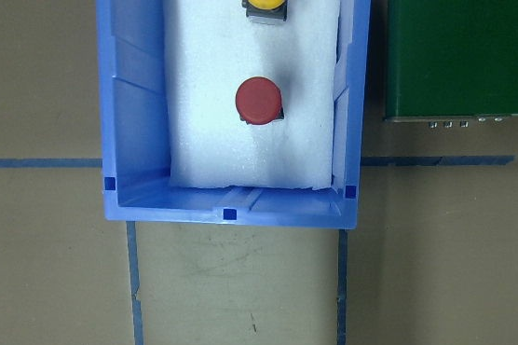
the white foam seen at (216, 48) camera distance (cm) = 41.7
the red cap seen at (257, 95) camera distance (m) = 0.351
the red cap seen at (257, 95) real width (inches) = 1.5
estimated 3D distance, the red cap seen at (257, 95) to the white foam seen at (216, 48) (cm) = 10.3
